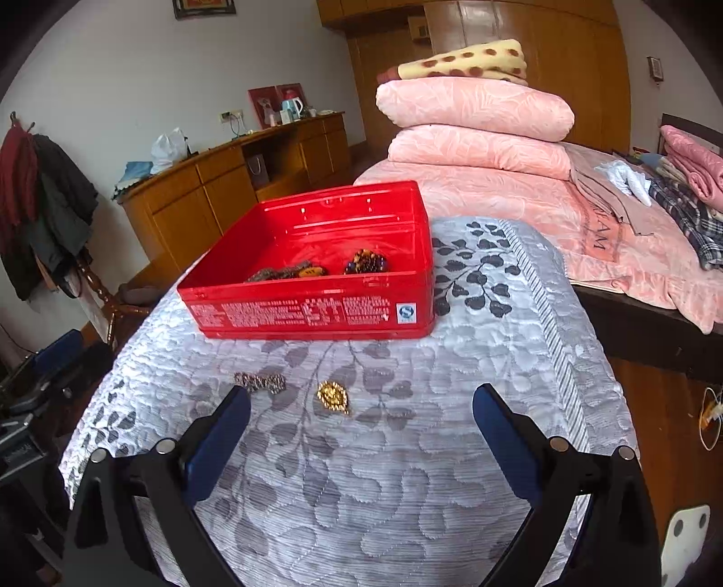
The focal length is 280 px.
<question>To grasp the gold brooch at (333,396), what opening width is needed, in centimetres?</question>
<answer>I'd put it at 2.5 centimetres.</answer>
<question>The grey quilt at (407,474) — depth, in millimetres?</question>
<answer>Its depth is about 147 millimetres.</answer>
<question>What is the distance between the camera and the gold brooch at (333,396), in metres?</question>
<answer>That's 0.197 metres.</answer>
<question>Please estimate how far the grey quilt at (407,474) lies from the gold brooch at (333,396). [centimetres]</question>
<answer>Around 7.9 centimetres.</answer>
